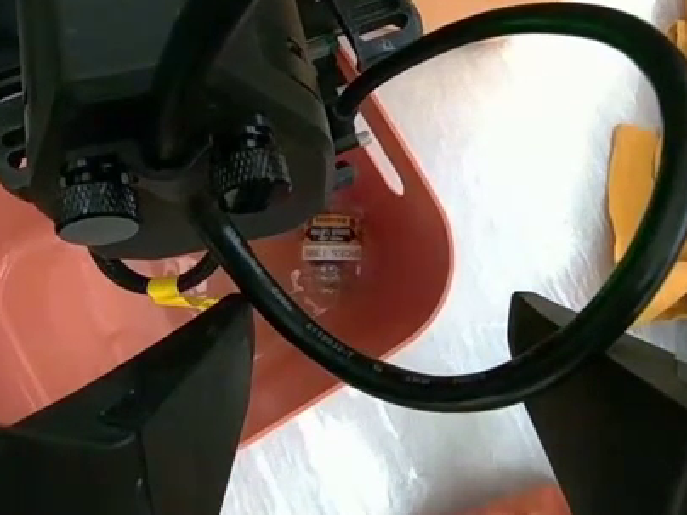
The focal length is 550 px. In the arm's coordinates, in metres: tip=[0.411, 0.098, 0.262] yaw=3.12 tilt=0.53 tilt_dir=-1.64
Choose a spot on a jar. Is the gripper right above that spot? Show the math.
Jar: pixel (334, 245)
Going straight down, the gripper lands at: (340, 314)
Offset right in the picture ≈ -0.004 m
Offset up in the picture ≈ 0.044 m
Picture right, in the arm's axes = (cos(yaw), sin(yaw)) = (cos(3.12), sin(3.12)) = (-1.000, 0.022)
Picture up, in the arm's axes = (-sin(yaw), cos(yaw)) = (-0.022, -1.000)
Move = offset right × picture right + offset up × picture up = -0.004 × (-1.000, 0.022) + 0.044 × (-0.022, -1.000) = (0.003, -0.044) m
Goal = tip + move = (0.411, 0.098) + (0.003, -0.044) = (0.414, 0.054) m
Distance to move = √(0.003² + (-0.044)²) = 0.044 m
Lined up (within 0.02 m)? 0.044 ≥ 0.02, so no
